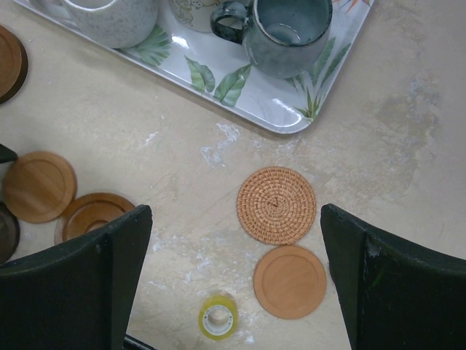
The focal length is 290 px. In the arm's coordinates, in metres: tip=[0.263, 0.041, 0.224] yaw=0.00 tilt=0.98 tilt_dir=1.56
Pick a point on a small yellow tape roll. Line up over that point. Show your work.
Small yellow tape roll: at (217, 332)
Where the gripper would land: (234, 205)
Gap right in the image ≈ -0.022 m
Gap up in the image ≈ -0.151 m
Image right, in the arm's axes = (cos(yaw), sin(yaw)) = (cos(0.00), sin(0.00)) = (1.000, 0.000)
Image up, in the arm's axes = (-sin(yaw), cos(yaw)) = (0.000, 1.000)
Move = gap right · image right + gap up · image up = -0.022 · (1.000, 0.000) + (-0.151) · (0.000, 1.000) = (-0.022, -0.151) m
Goal = tip + move = (0.263, 0.041) + (-0.022, -0.151) = (0.241, -0.110) m
Distance to move = √((-0.022)² + (-0.151)²) = 0.153 m
Already lined up (within 0.02 m)? 0.153 ≥ 0.02, so no
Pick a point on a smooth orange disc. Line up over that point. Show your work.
Smooth orange disc: at (290, 280)
Where the gripper would land: (234, 205)
Gap right in the image ≈ 0.068 m
Gap up in the image ≈ -0.093 m
Image right, in the arm's axes = (cos(yaw), sin(yaw)) = (cos(0.00), sin(0.00)) = (1.000, 0.000)
Image up, in the arm's axes = (-sin(yaw), cos(yaw)) = (0.000, 1.000)
Move = gap right · image right + gap up · image up = 0.068 · (1.000, 0.000) + (-0.093) · (0.000, 1.000) = (0.068, -0.093) m
Goal = tip + move = (0.263, 0.041) + (0.068, -0.093) = (0.331, -0.052) m
Distance to move = √(0.068² + (-0.093)²) = 0.115 m
Already lined up (within 0.02 m)? 0.115 ≥ 0.02, so no
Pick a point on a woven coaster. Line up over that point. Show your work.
Woven coaster: at (275, 203)
Where the gripper would land: (234, 205)
Gap right in the image ≈ 0.051 m
Gap up in the image ≈ 0.001 m
Image right, in the arm's axes = (cos(yaw), sin(yaw)) = (cos(0.00), sin(0.00)) = (1.000, 0.000)
Image up, in the arm's axes = (-sin(yaw), cos(yaw)) = (0.000, 1.000)
Move = gap right · image right + gap up · image up = 0.051 · (1.000, 0.000) + 0.001 · (0.000, 1.000) = (0.051, 0.001) m
Goal = tip + move = (0.263, 0.041) + (0.051, 0.001) = (0.314, 0.042) m
Distance to move = √(0.051² + 0.001²) = 0.051 m
Already lined up (within 0.02 m)? 0.051 ≥ 0.02, so no
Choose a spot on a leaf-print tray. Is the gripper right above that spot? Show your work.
Leaf-print tray: at (209, 65)
Where the gripper would land: (234, 205)
Gap right in the image ≈ -0.032 m
Gap up in the image ≈ 0.178 m
Image right, in the arm's axes = (cos(yaw), sin(yaw)) = (cos(0.00), sin(0.00)) = (1.000, 0.000)
Image up, in the arm's axes = (-sin(yaw), cos(yaw)) = (0.000, 1.000)
Move = gap right · image right + gap up · image up = -0.032 · (1.000, 0.000) + 0.178 · (0.000, 1.000) = (-0.032, 0.178) m
Goal = tip + move = (0.263, 0.041) + (-0.032, 0.178) = (0.231, 0.219) m
Distance to move = √((-0.032)² + 0.178²) = 0.181 m
Lined up (within 0.02 m)? 0.181 ≥ 0.02, so no
